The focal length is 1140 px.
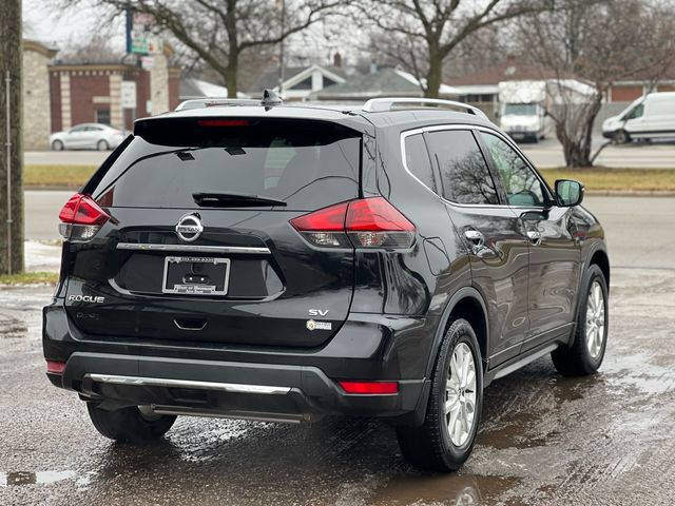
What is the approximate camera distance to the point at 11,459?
18.5 ft

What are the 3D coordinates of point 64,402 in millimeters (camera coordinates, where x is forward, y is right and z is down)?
(6824, -1631, 893)

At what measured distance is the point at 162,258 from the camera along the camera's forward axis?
498cm

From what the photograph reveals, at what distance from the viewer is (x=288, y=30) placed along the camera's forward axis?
35.0 m

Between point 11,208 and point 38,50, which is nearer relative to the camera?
point 11,208

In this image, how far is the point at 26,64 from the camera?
64.4 m

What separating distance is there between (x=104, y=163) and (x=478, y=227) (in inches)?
72.3

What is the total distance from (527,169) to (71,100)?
6257 centimetres

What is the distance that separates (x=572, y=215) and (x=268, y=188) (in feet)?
9.25

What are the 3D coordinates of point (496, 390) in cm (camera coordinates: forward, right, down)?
(717, 100, 86)

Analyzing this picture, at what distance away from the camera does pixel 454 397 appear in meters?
5.31

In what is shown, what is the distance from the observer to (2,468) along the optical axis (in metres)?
5.47

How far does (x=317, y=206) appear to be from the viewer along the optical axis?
4836mm

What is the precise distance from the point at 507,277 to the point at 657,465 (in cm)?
119

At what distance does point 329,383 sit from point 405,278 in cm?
55

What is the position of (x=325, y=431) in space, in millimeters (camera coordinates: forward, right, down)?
(6109, -65, 957)

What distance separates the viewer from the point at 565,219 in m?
6.98

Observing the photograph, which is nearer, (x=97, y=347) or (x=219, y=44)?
(x=97, y=347)

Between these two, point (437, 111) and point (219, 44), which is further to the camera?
point (219, 44)

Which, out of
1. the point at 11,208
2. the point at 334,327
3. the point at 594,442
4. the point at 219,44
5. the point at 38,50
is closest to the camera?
the point at 334,327

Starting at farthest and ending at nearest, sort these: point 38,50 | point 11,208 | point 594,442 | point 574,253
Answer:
point 38,50, point 11,208, point 574,253, point 594,442

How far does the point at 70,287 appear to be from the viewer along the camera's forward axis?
205 inches

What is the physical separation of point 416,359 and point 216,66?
30014mm
